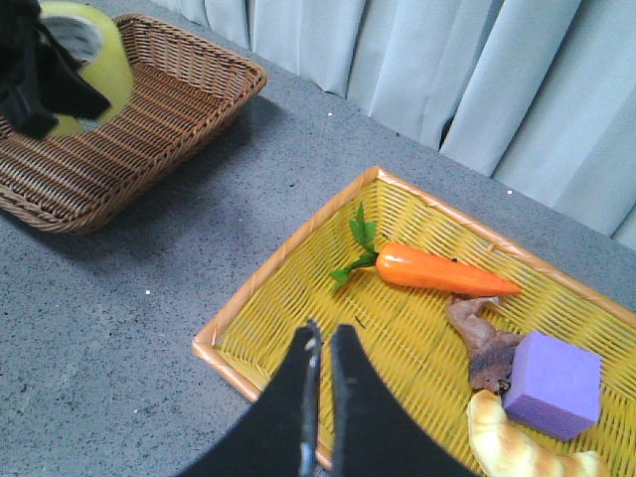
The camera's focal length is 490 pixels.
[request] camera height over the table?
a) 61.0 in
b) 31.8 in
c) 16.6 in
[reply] c
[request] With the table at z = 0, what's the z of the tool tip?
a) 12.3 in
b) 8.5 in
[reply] a
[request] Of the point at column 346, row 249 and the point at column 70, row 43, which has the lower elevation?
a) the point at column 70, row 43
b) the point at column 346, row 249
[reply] b
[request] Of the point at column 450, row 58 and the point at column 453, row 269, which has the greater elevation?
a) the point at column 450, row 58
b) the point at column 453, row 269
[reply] a
